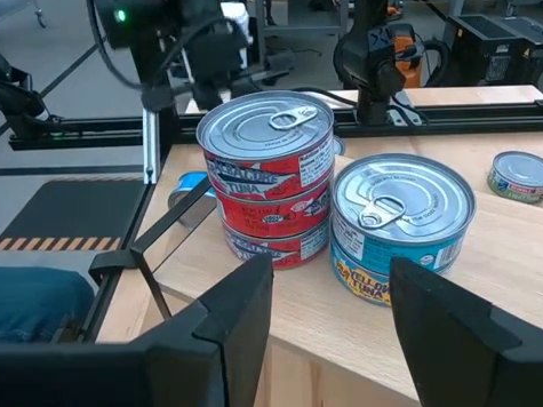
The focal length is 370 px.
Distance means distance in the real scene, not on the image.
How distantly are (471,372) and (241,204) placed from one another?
6.85 inches

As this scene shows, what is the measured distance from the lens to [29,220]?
5.986 feet

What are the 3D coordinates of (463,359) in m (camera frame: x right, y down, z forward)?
(0.036, 0.029, 0.065)

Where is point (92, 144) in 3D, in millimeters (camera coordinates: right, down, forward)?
(-318, -105, 682)

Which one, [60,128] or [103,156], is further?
[103,156]

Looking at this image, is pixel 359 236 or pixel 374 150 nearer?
pixel 359 236

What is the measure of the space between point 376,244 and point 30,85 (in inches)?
26.66

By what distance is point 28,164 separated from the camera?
2.210 meters

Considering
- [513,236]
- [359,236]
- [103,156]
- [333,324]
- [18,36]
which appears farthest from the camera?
[18,36]

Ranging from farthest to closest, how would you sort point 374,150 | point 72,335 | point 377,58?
point 374,150 > point 377,58 > point 72,335

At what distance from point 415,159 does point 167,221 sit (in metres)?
0.176

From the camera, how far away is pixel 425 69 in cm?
212.0

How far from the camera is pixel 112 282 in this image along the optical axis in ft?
1.486

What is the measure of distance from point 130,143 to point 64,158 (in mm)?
1829

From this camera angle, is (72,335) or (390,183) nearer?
(390,183)

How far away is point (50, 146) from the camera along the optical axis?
68.3 cm

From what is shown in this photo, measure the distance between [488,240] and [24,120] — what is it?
712 millimetres

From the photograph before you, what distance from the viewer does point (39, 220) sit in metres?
1.819

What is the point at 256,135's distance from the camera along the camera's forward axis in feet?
0.725

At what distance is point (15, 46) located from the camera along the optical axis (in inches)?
146.38

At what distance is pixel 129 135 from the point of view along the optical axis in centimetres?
67.1

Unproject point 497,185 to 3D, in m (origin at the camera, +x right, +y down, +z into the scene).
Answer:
(0.325, -0.026, 0.501)

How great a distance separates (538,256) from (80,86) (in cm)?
335.5
